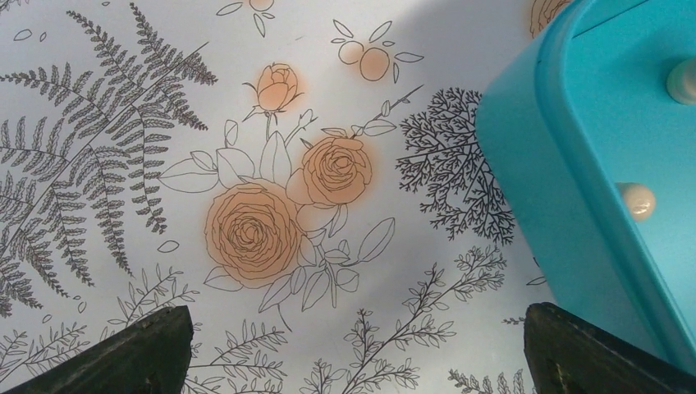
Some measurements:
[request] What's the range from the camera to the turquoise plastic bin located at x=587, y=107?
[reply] roughly 12.6cm
